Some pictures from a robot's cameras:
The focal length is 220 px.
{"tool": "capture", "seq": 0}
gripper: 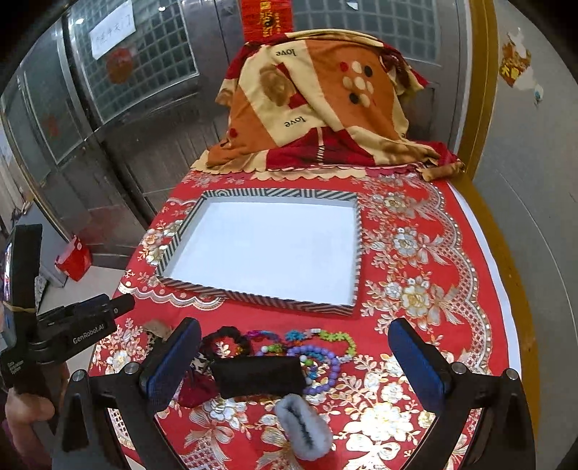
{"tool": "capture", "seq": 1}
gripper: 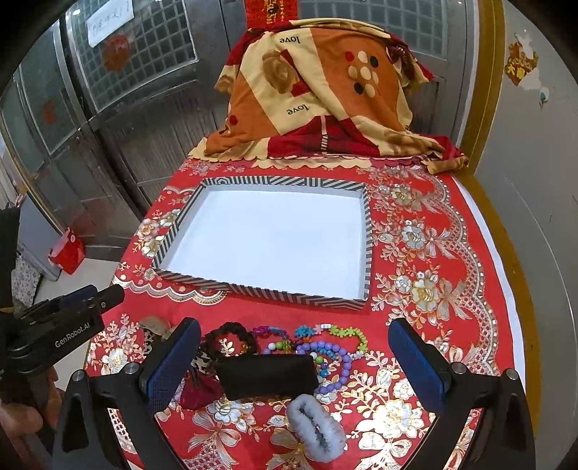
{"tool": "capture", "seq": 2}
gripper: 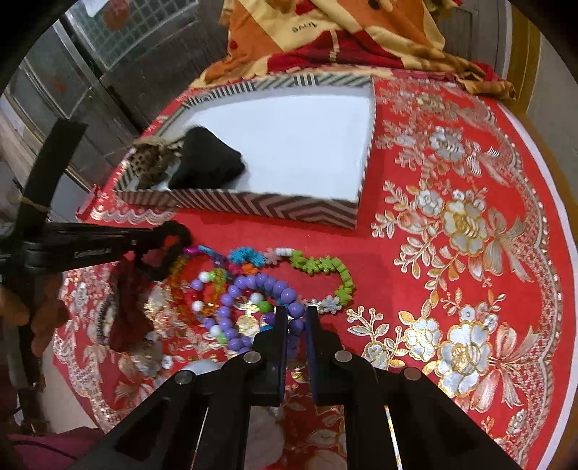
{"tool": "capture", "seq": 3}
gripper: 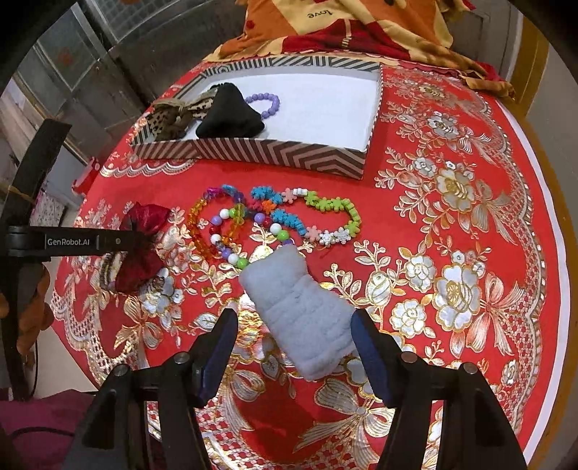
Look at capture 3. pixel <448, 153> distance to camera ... 0.185 meters.
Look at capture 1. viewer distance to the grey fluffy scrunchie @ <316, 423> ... 0.175 meters.
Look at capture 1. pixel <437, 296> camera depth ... 0.276 meters.
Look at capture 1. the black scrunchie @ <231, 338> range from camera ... 0.276 meters.
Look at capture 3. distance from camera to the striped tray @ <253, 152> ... 0.196 meters.
